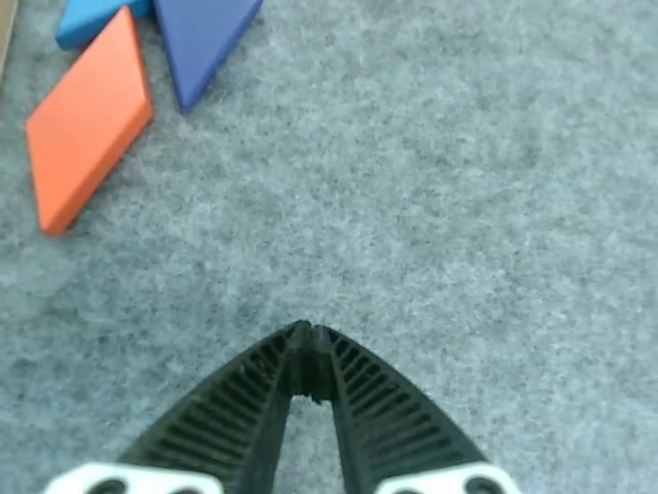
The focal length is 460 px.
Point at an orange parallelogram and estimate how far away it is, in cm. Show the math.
Pixel: (97, 110)
Edge pixels: (50, 92), (126, 150)
Size in the image = sqrt((126 - 50)**2 + (150 - 92)**2) = 96 px
True size ~ 2.7 cm
Depth = focal length * true size / size in the image = 460 * 2.7 / 96 = 12.9 cm
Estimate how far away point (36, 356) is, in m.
0.130
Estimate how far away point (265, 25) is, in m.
0.157
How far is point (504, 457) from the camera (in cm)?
13.5
